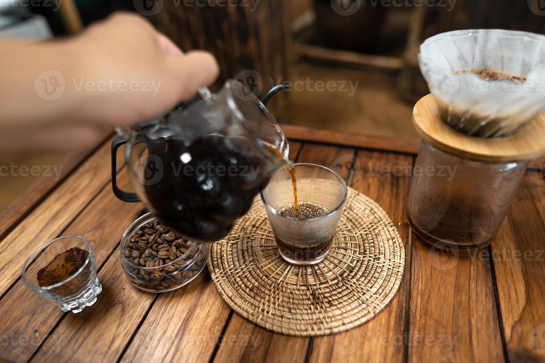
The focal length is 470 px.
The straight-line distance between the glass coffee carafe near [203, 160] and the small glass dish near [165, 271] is 13.1 cm.
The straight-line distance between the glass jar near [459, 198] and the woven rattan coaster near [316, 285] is 15.8 cm.
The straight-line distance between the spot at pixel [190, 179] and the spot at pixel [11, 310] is 23.4 cm.
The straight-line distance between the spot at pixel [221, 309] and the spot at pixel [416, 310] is 17.7 cm.
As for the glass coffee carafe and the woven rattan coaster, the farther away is the woven rattan coaster.
